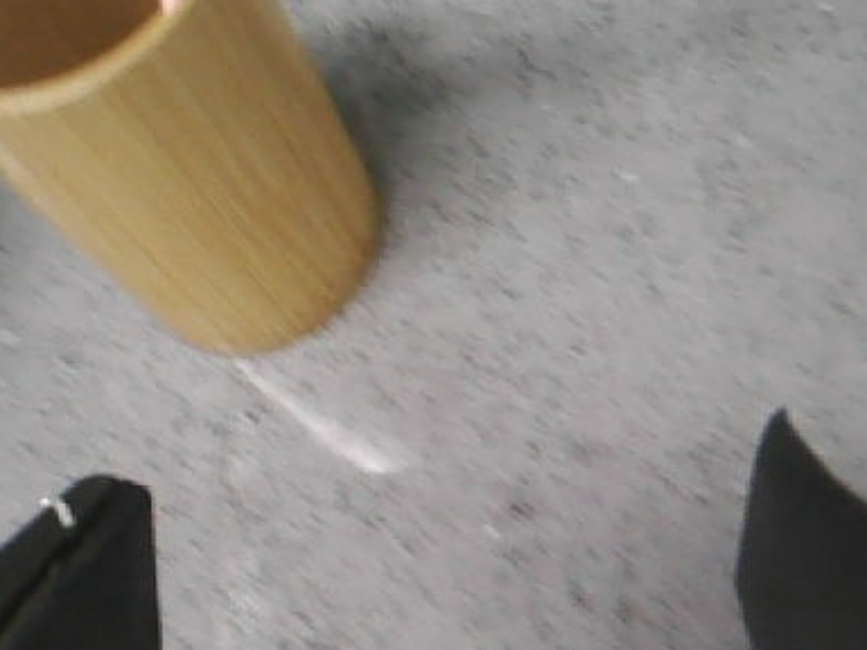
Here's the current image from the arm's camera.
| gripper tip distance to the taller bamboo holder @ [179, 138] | 14.6cm |
